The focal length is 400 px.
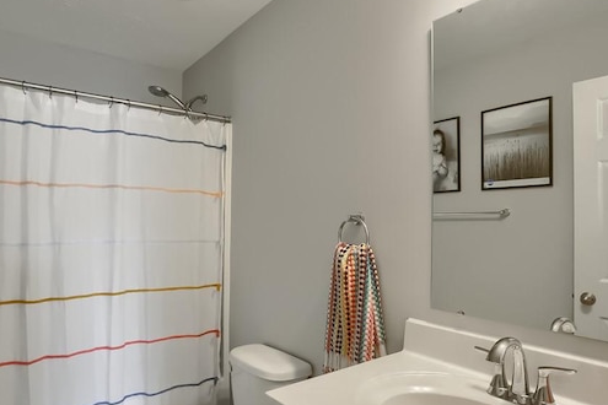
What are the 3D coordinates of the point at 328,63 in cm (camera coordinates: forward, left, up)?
(157, -9, 54)

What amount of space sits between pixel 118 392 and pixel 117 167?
104cm

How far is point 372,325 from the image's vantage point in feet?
4.12

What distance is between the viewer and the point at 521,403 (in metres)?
0.88

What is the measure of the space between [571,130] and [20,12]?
2.41 m

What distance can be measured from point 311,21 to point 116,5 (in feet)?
3.23

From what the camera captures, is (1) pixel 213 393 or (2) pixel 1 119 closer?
(2) pixel 1 119

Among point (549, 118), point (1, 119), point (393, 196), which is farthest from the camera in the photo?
point (1, 119)

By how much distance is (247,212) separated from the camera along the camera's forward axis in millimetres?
2025

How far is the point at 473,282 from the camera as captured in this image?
1.10 metres

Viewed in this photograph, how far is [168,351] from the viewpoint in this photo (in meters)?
1.90

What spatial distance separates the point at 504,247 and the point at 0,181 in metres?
1.81

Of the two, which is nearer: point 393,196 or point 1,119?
point 393,196

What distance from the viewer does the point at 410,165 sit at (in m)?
1.26

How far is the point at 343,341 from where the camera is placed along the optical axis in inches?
51.4

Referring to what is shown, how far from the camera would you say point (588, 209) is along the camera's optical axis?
920mm

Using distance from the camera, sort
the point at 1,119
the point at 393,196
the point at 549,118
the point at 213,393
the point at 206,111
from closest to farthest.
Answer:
the point at 549,118 → the point at 393,196 → the point at 1,119 → the point at 213,393 → the point at 206,111

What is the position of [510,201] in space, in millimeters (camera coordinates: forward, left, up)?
(1060, -539, -1)

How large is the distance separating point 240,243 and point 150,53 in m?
1.35

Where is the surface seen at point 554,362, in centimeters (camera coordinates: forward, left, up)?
(93, -58, -38)

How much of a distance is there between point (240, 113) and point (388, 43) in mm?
973

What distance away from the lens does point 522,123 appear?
1041 millimetres

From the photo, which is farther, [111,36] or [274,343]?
[111,36]
